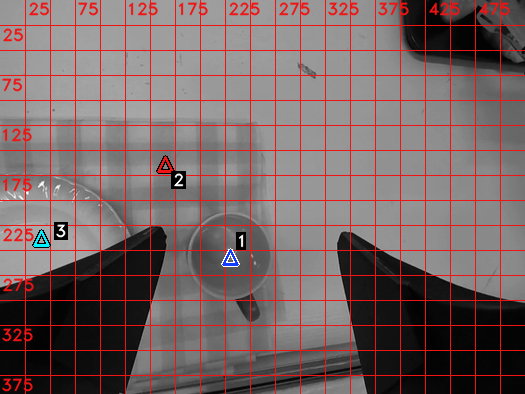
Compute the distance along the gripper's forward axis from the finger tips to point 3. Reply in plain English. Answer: The fingertips would draw level with point 3 after a forward move of 3.8 inches.
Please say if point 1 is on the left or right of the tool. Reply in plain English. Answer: Measured against the claw, point 1 lies left.
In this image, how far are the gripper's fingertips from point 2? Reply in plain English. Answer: The distance from the fingertips to point 2 is 10.0 inches.
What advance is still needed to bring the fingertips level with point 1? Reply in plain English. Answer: The gripper's remaining advance to be level with point 1 is 4.1 inches.
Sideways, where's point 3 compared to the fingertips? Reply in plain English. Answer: I need to move sideways to line up with point 3, and the move is 8.9 inches left.
